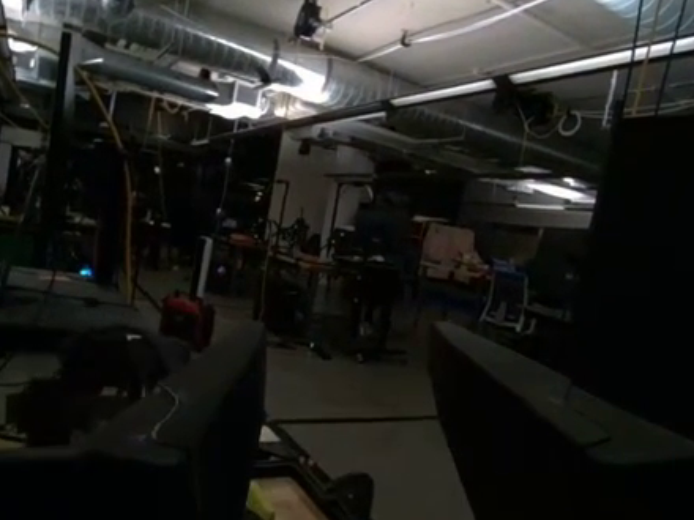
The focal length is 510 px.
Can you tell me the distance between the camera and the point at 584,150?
201.30 inches

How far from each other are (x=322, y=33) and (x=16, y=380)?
3.87 metres

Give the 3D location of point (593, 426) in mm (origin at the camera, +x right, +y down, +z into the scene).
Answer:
(31, 21, 67)

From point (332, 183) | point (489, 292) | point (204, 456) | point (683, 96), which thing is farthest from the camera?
point (332, 183)

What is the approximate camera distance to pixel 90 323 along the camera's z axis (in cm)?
90.5

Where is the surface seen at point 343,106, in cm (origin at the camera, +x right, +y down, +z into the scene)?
(-4.3, -138.9, 464.1)

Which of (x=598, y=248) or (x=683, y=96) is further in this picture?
(x=683, y=96)

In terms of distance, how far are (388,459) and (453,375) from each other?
283.7 cm

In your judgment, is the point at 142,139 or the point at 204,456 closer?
the point at 204,456

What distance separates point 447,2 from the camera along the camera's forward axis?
3.56m

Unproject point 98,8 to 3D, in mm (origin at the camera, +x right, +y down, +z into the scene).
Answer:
(-1835, -1861, 3603)

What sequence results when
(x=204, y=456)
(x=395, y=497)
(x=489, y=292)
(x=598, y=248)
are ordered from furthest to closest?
(x=489, y=292), (x=395, y=497), (x=598, y=248), (x=204, y=456)

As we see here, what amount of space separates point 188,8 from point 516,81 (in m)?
2.58

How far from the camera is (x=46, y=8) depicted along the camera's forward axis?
3.50 meters

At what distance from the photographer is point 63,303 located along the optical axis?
38.80 inches

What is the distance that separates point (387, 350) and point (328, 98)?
2.32 metres

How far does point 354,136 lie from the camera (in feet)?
17.73

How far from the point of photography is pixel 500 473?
80mm

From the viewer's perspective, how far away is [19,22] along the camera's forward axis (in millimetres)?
3622

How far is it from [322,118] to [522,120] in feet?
6.37

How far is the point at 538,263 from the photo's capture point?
11.189 feet

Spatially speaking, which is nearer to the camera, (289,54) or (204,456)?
(204,456)

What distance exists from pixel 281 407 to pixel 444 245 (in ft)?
8.90
